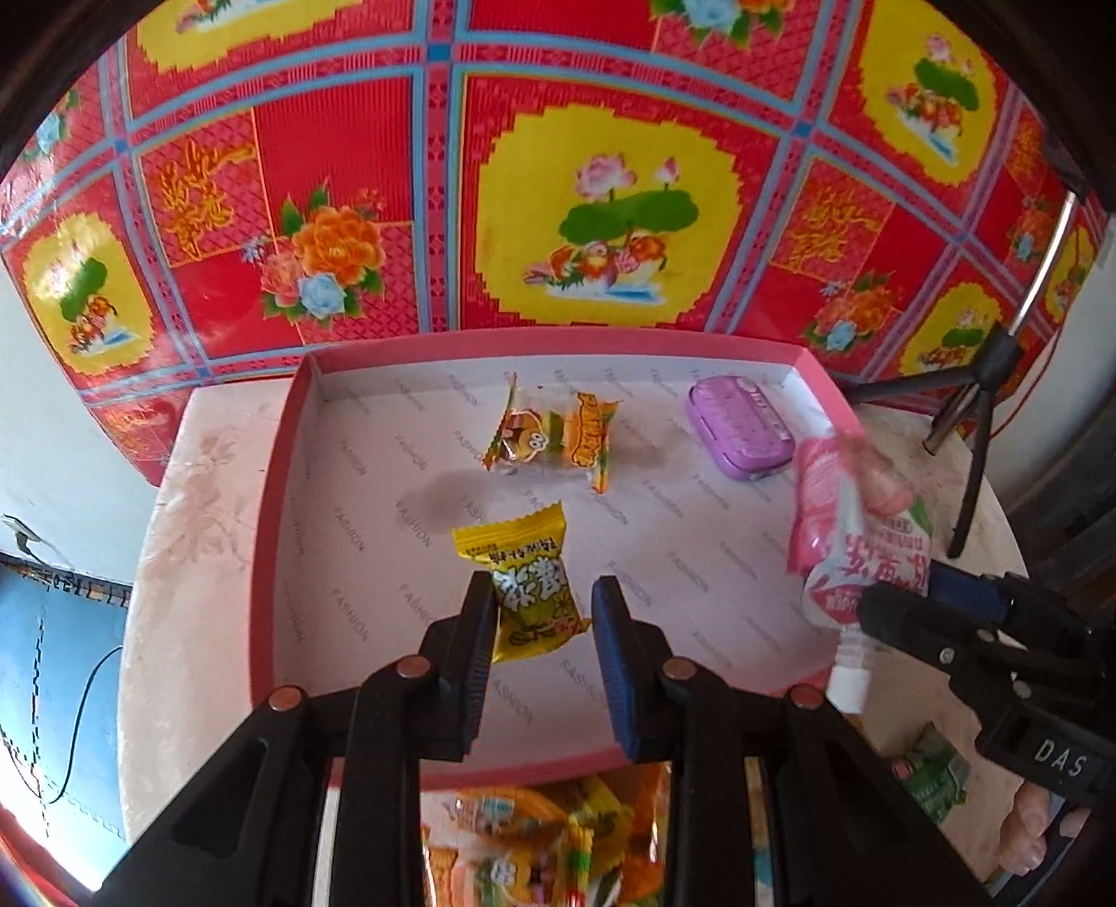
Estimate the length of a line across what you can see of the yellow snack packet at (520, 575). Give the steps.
Real size ≈ 3.8 cm
Endpoints: (507, 521), (540, 653)
Size in pixels = √((540 − 507)² + (653 − 521)²) = 136 px
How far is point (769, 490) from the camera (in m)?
0.191
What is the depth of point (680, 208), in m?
0.148
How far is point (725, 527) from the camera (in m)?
0.176
